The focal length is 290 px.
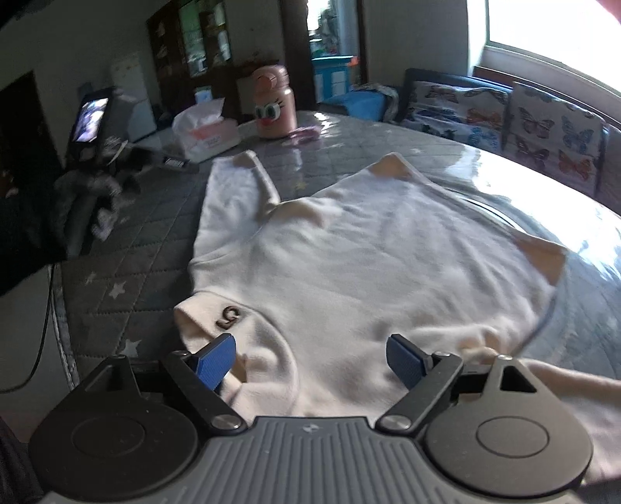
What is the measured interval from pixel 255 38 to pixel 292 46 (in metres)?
0.453

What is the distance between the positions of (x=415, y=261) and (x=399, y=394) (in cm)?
13.5

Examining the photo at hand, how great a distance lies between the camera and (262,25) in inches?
79.81

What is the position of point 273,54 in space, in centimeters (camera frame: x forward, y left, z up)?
(219.3, 36.7, 205.4)

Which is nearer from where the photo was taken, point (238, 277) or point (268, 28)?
point (238, 277)

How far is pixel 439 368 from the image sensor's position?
3.15 inches

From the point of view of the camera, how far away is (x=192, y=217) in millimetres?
354

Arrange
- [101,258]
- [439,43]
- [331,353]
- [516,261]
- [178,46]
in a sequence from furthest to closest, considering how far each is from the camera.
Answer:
[178,46]
[439,43]
[101,258]
[516,261]
[331,353]

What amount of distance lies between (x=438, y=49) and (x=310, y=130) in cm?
170.6

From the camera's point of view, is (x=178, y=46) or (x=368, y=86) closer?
(x=368, y=86)

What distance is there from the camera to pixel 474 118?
4.260 feet

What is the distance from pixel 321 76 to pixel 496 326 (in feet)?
11.317

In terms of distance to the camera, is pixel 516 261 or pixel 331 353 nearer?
pixel 331 353

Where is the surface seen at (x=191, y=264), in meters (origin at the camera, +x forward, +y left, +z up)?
(0.264, 0.116, 0.004)

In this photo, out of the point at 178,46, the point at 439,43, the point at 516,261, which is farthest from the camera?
the point at 178,46

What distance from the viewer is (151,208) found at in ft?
1.283

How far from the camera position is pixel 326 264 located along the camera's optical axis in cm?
26.7

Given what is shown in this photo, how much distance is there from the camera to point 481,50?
146.0 cm

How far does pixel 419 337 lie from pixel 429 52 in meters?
2.079

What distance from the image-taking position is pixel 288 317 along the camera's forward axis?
0.731 ft

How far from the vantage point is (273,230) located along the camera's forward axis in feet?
0.968

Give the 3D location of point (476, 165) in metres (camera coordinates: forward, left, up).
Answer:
(0.413, -0.284, 0.177)

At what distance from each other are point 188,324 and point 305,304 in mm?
93
